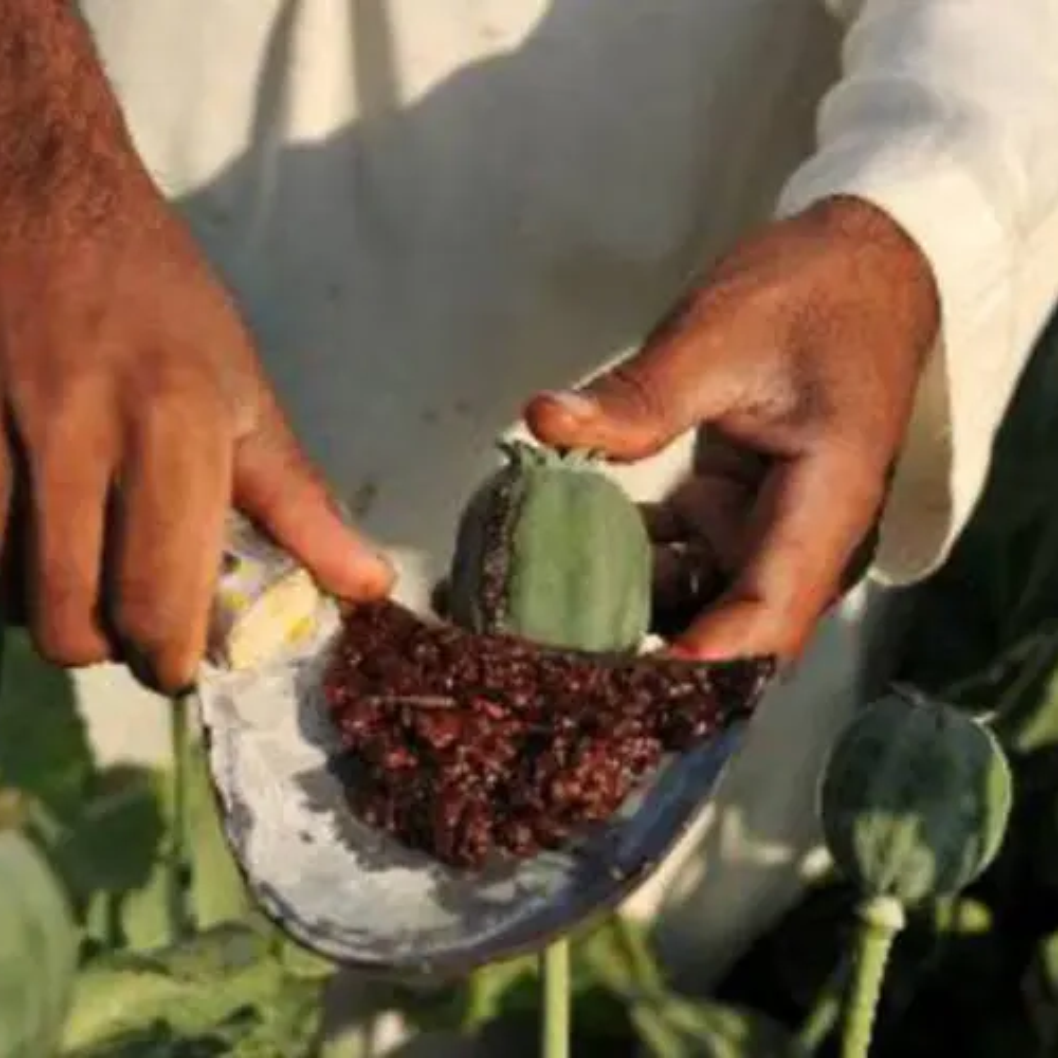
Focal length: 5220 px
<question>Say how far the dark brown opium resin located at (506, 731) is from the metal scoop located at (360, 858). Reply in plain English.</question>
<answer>The metal scoop located at (360, 858) lies at a distance from the dark brown opium resin located at (506, 731) of about 0.3 feet.</answer>
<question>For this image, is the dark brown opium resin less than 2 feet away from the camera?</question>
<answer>No</answer>
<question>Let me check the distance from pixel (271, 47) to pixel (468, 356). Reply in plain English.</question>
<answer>Pixel (271, 47) and pixel (468, 356) sit about 0.4 feet from each other.</answer>
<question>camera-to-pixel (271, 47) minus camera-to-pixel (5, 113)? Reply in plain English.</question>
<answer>The distance from the camera to pixel (271, 47) exceeds that to pixel (5, 113) by 0.7 feet.</answer>
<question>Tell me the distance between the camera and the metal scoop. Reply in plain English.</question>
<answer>The metal scoop has a depth from the camera of 4.0 feet.</answer>
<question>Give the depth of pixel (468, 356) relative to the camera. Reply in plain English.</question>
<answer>In this image, the depth of pixel (468, 356) is roughly 5.1 feet.</answer>
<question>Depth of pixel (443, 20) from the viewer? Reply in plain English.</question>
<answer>The distance from the camera to pixel (443, 20) comes out to 4.9 feet.</answer>
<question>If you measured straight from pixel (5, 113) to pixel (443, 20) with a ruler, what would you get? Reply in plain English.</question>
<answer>The straight-line distance between pixel (5, 113) and pixel (443, 20) is 0.8 feet.</answer>
